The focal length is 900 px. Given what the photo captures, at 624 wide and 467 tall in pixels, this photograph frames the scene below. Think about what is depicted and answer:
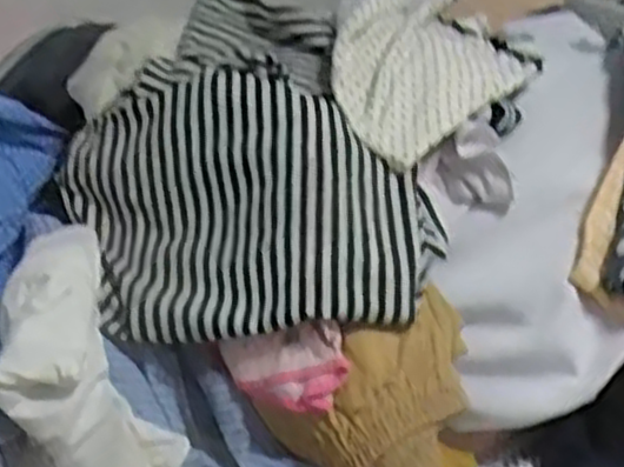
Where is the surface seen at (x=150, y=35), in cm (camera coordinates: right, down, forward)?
(-15.8, -19.3, 87.6)

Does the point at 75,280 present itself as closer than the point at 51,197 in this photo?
Yes

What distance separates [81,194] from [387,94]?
11.37 inches

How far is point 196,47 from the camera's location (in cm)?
85.4

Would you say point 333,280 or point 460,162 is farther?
point 460,162

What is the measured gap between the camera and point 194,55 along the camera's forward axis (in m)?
0.853

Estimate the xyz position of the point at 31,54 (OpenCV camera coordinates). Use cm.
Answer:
(-32.4, -20.6, 103.0)

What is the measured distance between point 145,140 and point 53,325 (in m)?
0.209

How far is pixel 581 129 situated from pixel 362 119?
8.04 inches

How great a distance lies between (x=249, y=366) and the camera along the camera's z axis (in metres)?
0.726

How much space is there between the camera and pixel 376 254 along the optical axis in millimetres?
723

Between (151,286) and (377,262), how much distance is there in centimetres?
18.9

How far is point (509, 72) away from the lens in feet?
2.774

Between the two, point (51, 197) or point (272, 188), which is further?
point (51, 197)

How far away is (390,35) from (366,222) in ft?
0.723

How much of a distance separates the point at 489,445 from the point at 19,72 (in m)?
0.662

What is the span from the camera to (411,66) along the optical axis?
2.709ft

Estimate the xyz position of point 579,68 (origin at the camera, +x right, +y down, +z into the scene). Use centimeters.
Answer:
(25.7, -15.8, 88.0)

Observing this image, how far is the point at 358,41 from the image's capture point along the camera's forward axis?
854 millimetres

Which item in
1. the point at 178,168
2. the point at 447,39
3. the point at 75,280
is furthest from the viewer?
the point at 447,39

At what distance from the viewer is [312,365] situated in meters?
0.703

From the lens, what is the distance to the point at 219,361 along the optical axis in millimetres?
736

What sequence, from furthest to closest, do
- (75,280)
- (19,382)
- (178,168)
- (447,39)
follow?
(447,39) → (178,168) → (75,280) → (19,382)
